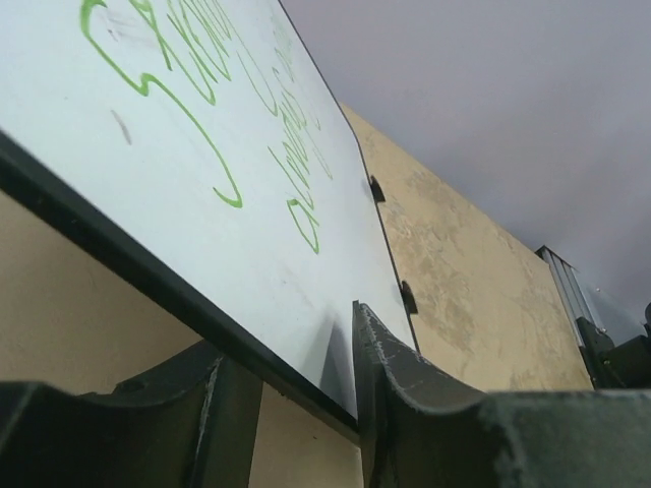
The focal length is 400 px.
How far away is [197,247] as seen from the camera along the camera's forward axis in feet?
0.283

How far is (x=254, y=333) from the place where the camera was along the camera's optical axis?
0.092 m

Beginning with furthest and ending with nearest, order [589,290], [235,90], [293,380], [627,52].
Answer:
[589,290] → [627,52] → [235,90] → [293,380]

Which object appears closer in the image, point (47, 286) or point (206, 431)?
point (206, 431)

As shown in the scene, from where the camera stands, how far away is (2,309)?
0.194 metres

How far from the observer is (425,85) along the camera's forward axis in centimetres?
67.4

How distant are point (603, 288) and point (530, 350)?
1.480 ft

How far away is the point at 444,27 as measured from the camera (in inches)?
24.59

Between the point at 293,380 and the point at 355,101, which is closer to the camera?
the point at 293,380

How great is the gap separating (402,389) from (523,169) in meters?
0.742

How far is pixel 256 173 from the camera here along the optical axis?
133 mm

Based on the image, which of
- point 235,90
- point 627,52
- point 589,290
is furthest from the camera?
point 589,290

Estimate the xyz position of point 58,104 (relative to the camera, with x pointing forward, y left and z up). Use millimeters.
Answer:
(68, 47, 25)

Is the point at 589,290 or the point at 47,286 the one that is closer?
the point at 47,286

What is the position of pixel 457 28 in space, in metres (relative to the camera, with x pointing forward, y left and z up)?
(0.621, -0.198, 0.345)

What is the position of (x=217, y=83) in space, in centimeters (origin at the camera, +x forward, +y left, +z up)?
(13.6, 4.0, 5.6)

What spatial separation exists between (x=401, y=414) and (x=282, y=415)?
0.199m

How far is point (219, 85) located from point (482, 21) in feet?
2.029

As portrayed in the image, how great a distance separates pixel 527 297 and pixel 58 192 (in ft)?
2.057

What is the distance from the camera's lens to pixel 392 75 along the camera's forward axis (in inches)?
26.70

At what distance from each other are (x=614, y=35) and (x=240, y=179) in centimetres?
70.3

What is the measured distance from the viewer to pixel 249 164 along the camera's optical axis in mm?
131

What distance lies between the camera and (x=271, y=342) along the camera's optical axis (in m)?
0.097
